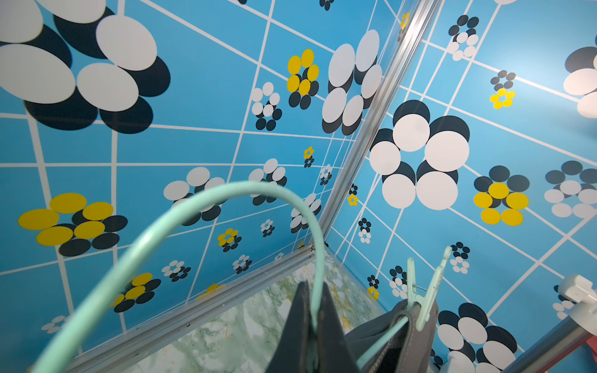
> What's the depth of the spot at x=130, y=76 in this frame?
22.9 cm
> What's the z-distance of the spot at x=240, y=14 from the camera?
26.8 cm
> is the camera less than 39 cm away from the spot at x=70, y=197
yes
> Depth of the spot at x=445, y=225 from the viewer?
51.9 cm
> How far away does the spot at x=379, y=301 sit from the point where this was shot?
64.6 cm
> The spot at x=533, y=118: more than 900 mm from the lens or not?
no
